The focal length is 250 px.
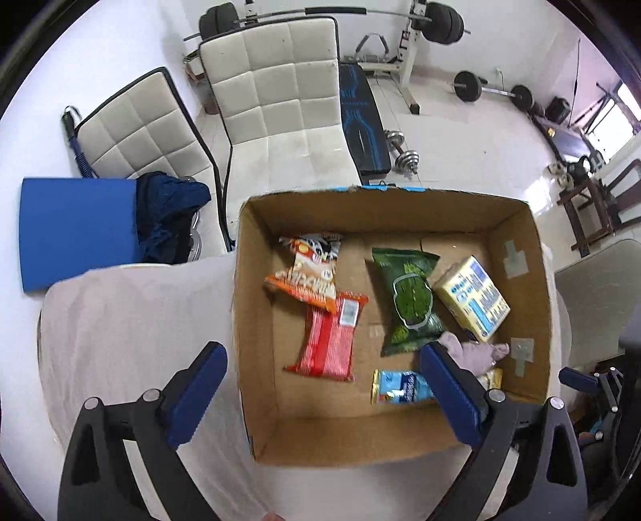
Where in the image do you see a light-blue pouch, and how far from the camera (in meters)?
(401, 387), 0.275 meters

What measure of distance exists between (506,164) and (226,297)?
5.312 ft

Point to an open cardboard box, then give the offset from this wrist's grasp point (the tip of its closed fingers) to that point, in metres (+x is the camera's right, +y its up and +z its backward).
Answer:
(257, 361), offset (-0.070, -0.058, -0.099)

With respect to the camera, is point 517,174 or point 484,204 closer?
point 484,204

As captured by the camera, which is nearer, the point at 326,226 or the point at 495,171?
the point at 326,226

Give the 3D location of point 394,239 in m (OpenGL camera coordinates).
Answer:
(0.088, 0.038, -0.314)

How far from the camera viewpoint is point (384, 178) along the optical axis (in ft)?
3.562

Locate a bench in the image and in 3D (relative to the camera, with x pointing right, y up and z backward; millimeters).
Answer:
(365, 124), at (184, 686, -1024)

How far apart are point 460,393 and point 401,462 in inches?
11.54

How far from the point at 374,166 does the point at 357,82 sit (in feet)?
1.863

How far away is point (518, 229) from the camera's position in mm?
241

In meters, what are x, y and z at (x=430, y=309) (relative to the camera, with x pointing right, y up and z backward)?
(0.121, -0.048, -0.268)

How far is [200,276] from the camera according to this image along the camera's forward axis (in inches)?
12.49

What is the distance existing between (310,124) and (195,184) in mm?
421

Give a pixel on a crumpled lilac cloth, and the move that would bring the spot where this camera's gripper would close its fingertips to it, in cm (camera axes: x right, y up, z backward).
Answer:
(477,353), offset (18.6, -6.9, -12.0)

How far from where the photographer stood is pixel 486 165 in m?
1.099

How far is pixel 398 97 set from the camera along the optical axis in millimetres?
1233

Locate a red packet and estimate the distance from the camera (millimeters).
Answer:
[327, 341], 268 millimeters

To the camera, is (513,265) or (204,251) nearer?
(513,265)

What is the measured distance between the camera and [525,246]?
232mm

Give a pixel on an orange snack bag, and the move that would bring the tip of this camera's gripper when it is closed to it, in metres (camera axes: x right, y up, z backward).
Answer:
(309, 277), offset (-0.018, 0.026, -0.131)

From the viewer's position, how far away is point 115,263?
1.669 ft

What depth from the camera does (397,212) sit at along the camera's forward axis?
0.262m
